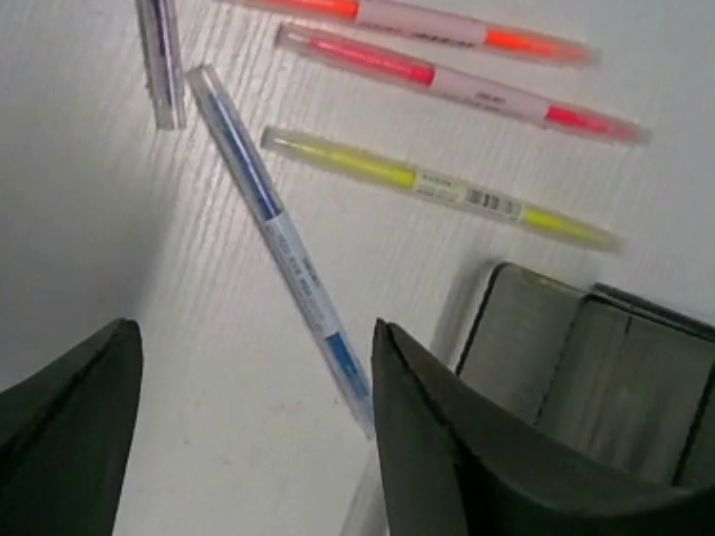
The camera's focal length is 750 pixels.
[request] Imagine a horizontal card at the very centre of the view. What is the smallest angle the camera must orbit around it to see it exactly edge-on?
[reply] around 63 deg
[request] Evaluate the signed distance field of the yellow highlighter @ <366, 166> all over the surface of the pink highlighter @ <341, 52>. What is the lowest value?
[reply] around 2.4 cm
